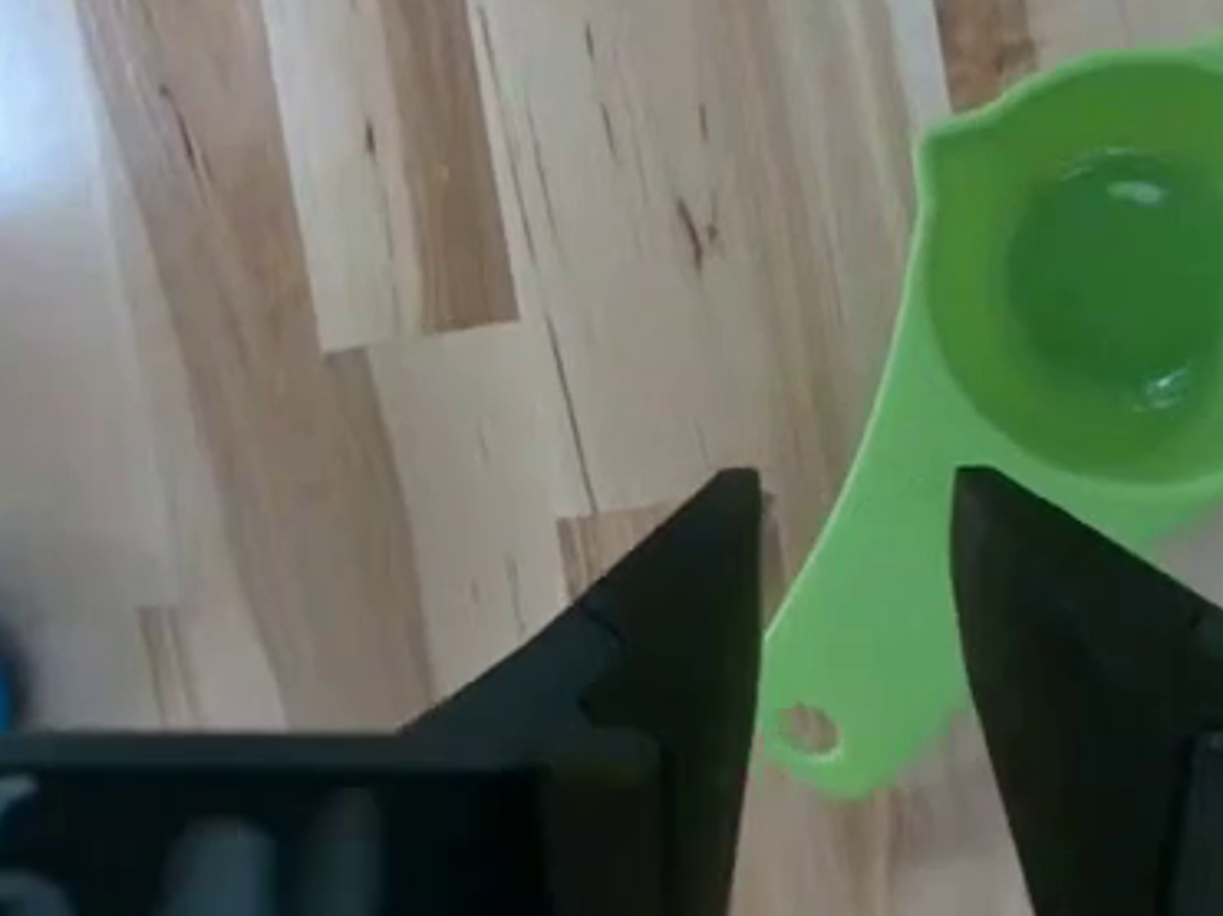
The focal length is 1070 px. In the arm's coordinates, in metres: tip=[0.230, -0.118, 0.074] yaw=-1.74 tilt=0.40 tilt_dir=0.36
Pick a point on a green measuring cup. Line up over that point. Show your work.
Green measuring cup: pixel (1148, 281)
Going straight down, the gripper lands at: (912, 459)
Offset right in the picture ~ 0.038 m
Offset up in the picture ~ 0.028 m
Picture right, in the arm's axes = (cos(yaw), sin(yaw)) = (cos(-1.74), sin(-1.74)) = (-0.168, -0.986)
Picture up, in the arm's axes = (-sin(yaw), cos(yaw)) = (0.986, -0.168)
Move = offset right * picture right + offset up * picture up = 0.038 * (-0.168, -0.986) + 0.028 * (0.986, -0.168) = (0.021, -0.042) m
Goal = tip + move = (0.230, -0.118) + (0.021, -0.042) = (0.251, -0.160) m
Distance to move = sqrt(0.021**2 + (-0.042)**2) = 0.047 m
Lined up before moving (within 0.02 m)? 0.047 >= 0.02, so no
